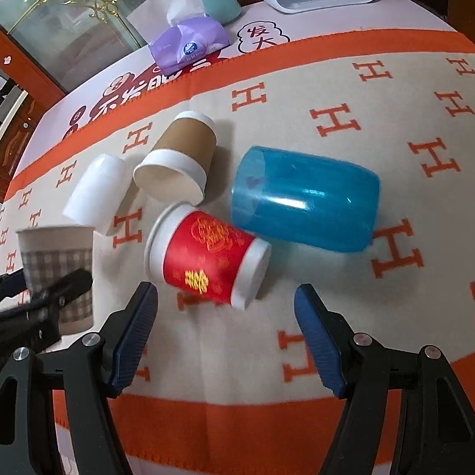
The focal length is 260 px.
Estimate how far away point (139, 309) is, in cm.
9.9
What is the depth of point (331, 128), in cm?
24.9
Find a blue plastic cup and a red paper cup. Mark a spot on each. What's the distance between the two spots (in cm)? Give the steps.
Blue plastic cup: at (287, 195), depth ≈ 17.6 cm
Red paper cup: at (195, 252), depth ≈ 17.7 cm
Offset in the image plane ≈ 7.5 cm
Depth offset = 17.7 - 17.6 = 0.1 cm
Total distance = √(offset in the image plane² + depth offset²) = √(7.5² + 0.1²) = 7.5 cm
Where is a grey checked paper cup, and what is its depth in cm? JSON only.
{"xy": [53, 252], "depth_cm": 16.1}
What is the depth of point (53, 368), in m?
0.063
